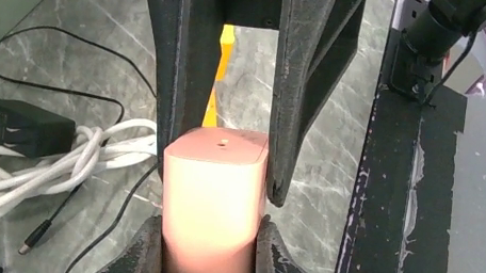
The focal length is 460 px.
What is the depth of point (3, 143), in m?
0.385
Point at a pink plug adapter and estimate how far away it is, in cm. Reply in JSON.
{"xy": [213, 164], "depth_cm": 11.8}
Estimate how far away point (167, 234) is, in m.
0.123
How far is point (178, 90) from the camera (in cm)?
13.8
